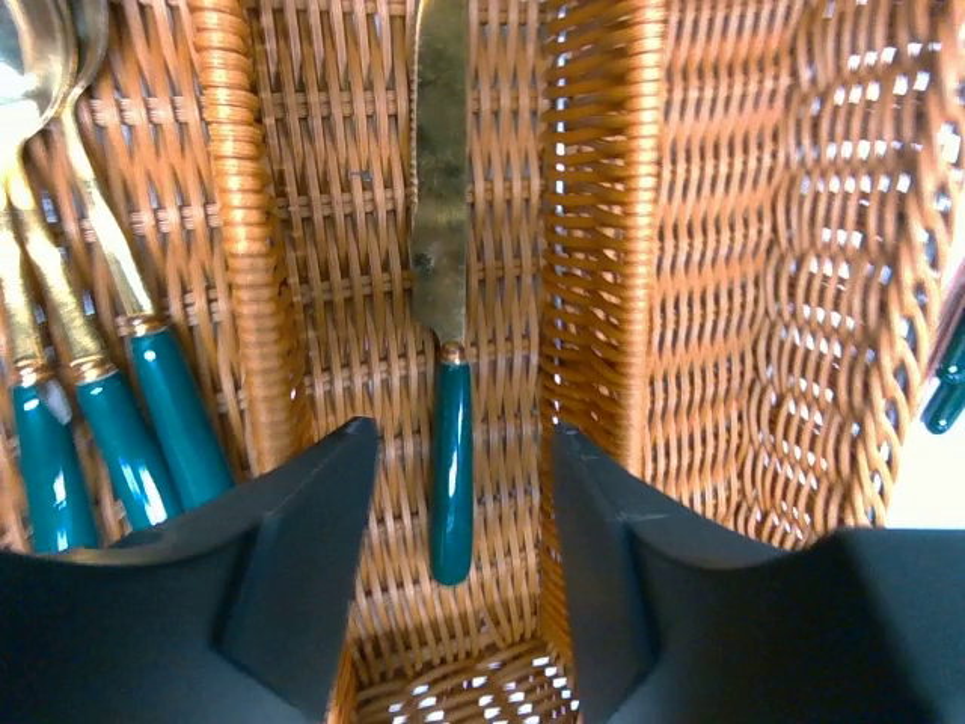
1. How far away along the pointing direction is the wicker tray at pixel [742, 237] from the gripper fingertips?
Around 3 inches to go.
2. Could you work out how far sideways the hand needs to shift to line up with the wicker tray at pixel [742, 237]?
About 4 inches right.
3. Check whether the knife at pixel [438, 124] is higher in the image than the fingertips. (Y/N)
Y.
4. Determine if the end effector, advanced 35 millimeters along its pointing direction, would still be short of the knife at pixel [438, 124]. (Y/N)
Y
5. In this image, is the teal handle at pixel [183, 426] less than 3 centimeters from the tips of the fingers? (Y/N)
N
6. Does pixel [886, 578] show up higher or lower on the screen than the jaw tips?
In the shot, pixel [886, 578] appears lower than the jaw tips.
